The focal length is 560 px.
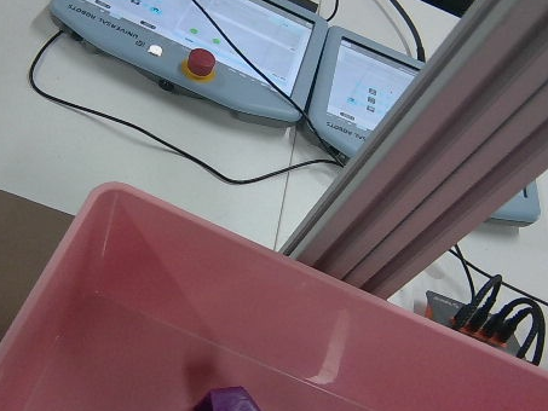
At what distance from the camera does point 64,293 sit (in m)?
0.273

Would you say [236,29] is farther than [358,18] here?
No

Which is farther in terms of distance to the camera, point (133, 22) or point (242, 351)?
point (133, 22)

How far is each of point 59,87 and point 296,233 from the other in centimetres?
35.3

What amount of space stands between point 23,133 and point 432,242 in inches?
15.61

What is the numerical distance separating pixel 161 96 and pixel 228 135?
85 millimetres

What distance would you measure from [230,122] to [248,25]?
14.5cm

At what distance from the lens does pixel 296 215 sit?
0.582 m

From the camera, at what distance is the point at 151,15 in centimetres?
63.1

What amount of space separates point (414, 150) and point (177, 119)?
0.398 m

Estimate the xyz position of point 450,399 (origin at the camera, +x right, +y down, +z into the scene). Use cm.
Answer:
(10.2, 11.3, 33.8)

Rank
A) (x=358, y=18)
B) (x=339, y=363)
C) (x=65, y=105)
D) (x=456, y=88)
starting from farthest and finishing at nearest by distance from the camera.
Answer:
(x=358, y=18) → (x=65, y=105) → (x=339, y=363) → (x=456, y=88)

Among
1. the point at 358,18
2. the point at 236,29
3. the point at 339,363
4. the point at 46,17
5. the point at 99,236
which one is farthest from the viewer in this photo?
the point at 358,18

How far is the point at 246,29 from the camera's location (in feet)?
2.229

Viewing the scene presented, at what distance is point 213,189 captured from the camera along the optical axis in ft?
1.839

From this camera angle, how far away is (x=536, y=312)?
0.495m

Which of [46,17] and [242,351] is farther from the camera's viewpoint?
[46,17]

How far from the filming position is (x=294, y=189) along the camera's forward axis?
1.975ft

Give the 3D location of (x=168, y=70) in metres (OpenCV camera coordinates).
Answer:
(-0.111, -0.143, 0.586)

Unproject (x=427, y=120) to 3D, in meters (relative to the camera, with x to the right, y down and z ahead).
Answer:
(0.061, -0.034, 0.227)

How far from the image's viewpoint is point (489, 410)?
13.30 inches

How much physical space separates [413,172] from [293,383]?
170mm

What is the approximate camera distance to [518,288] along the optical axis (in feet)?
2.118
